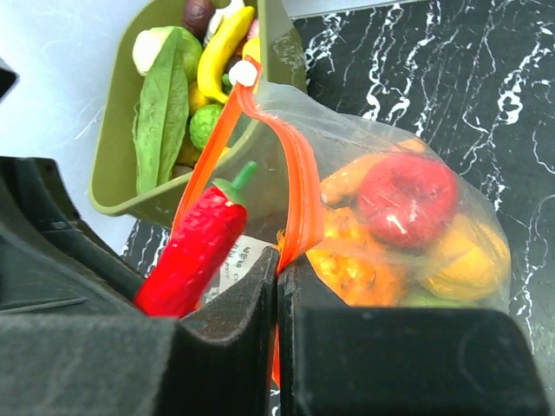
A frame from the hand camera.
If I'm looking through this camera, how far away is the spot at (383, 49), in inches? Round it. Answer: Approximately 21 in.
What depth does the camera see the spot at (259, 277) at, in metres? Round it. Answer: Looks like 0.11 m.
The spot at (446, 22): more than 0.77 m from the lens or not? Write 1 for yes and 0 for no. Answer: 0
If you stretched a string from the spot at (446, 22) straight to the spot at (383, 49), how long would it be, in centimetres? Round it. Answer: The distance is about 9 cm.
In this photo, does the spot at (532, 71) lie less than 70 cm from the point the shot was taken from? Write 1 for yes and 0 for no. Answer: 1
